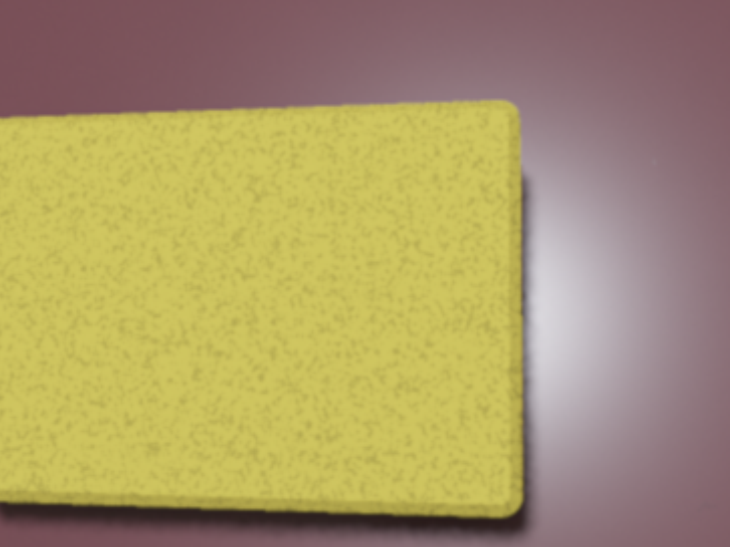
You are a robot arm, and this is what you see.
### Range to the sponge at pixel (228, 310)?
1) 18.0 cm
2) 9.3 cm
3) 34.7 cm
1

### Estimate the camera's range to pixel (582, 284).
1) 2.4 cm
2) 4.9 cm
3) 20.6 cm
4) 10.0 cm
3

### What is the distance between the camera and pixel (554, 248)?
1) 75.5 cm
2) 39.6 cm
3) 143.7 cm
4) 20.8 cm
4

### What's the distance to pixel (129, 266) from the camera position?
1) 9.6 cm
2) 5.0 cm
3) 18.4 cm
3

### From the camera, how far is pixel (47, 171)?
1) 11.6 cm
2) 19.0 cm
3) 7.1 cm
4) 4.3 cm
2

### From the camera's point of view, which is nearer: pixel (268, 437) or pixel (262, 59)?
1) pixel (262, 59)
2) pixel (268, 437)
2

